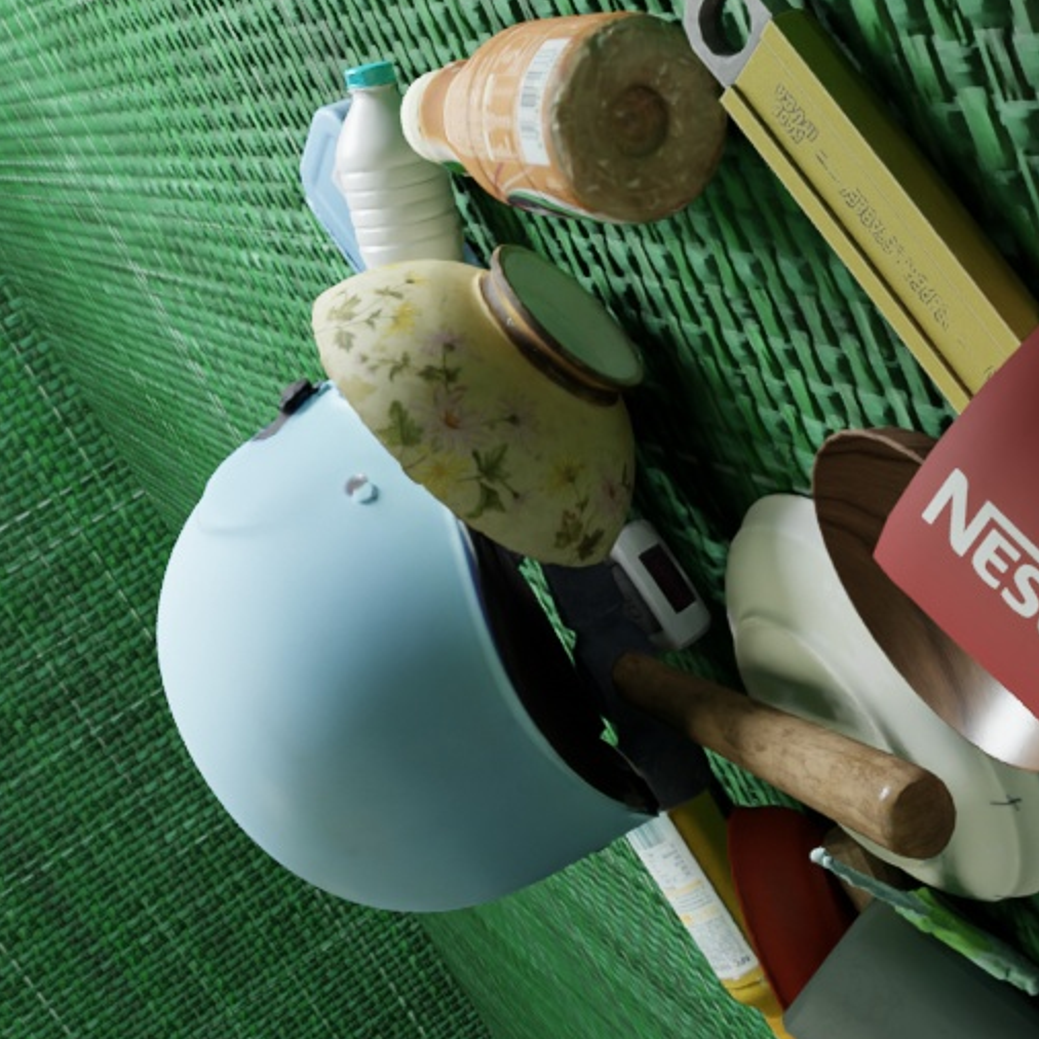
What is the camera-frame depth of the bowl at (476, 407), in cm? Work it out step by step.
Opposite edges: (324, 371), (644, 371)
Real span parallel to the image plane ≈ 12.1 cm
Span in pixels = 644 − 324 = 320 px
Focal length ≈ 1880 px
Depth = focal length × real span ÷ span in pixels = 1880 × 12.1 ÷ 320 = 71.1 cm
